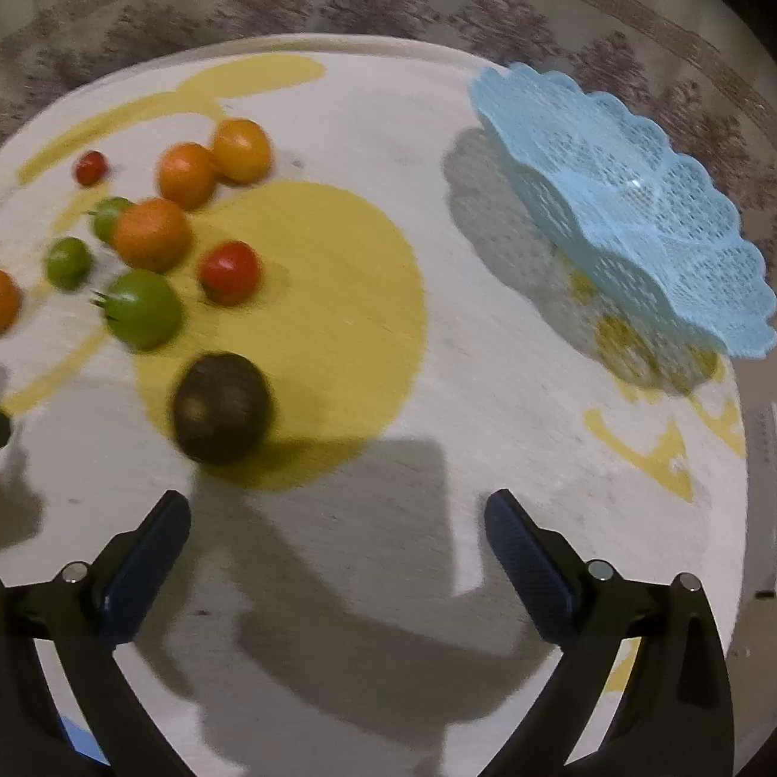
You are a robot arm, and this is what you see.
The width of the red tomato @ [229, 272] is 2.7 centimeters.
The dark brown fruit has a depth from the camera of 11.2 centimeters.
